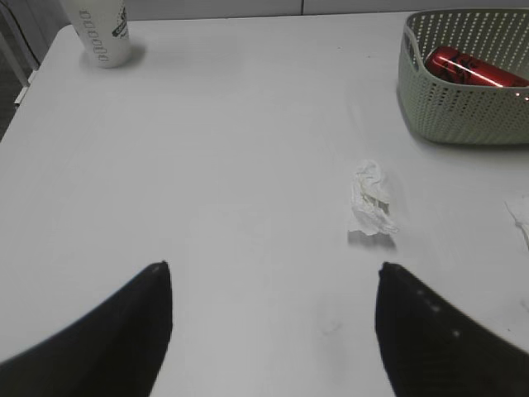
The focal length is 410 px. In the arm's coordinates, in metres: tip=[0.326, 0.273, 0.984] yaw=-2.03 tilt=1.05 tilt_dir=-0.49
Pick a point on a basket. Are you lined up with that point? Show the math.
Basket: pixel (463, 108)
Spot straight below the gripper: below the picture
Error right in the picture ≈ 0.220 m
Error up in the picture ≈ 0.300 m
Picture right, in the arm's axes = (cos(yaw), sin(yaw)) = (cos(-2.03), sin(-2.03)) = (-0.443, -0.896)
Picture up, in the arm's axes = (-sin(yaw), cos(yaw)) = (0.896, -0.443)
Move = error right × picture right + error up × picture up = 0.220 × (-0.443, -0.896) + 0.300 × (0.896, -0.443) = (0.171, -0.330) m
Target = tip + move = (0.326, 0.273) + (0.171, -0.330) = (0.497, -0.057) m
Distance to move = √(0.171² + (-0.330)²) = 0.372 m
Lined up (within 0.02 m)? 0.372 ≥ 0.02, so no
